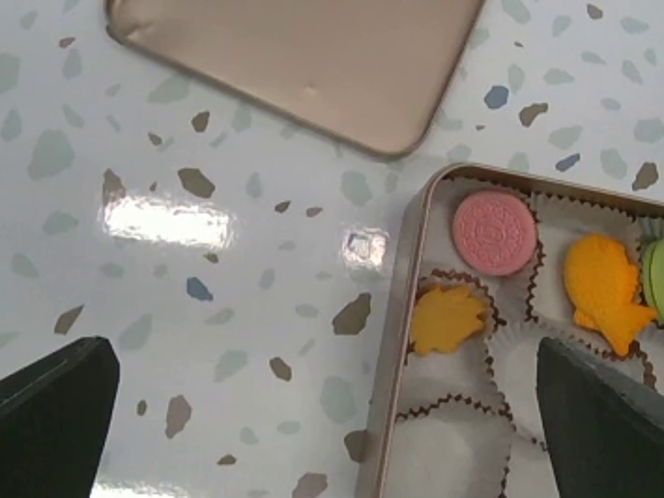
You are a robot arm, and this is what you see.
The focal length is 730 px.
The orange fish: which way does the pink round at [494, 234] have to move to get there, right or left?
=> right
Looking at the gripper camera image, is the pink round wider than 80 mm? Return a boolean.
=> false
